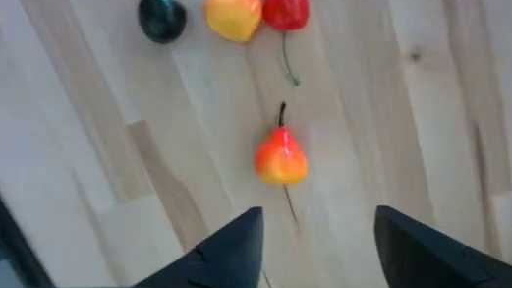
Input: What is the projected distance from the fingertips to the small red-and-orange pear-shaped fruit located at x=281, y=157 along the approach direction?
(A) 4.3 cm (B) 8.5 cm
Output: B
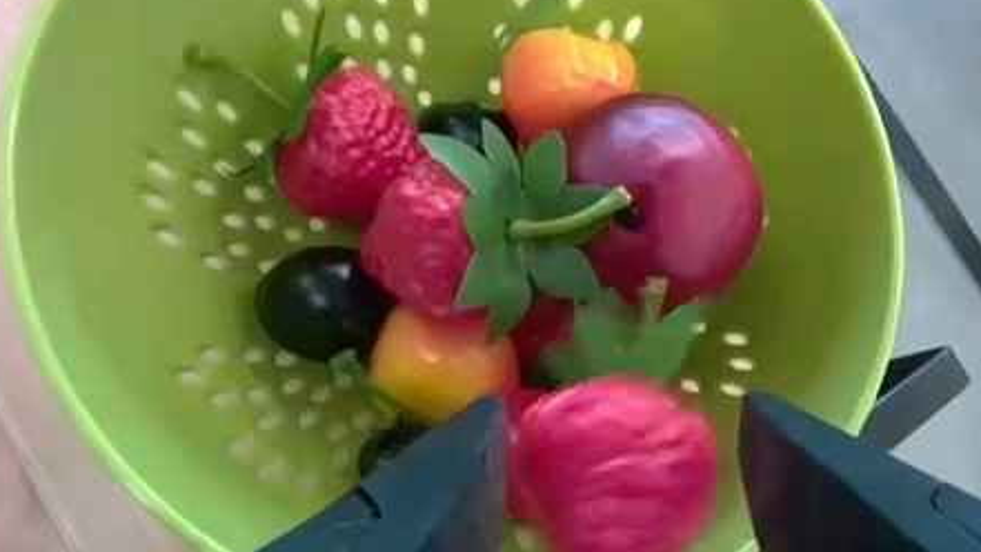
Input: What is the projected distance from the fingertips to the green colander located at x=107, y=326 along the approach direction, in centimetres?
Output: 1.0 cm
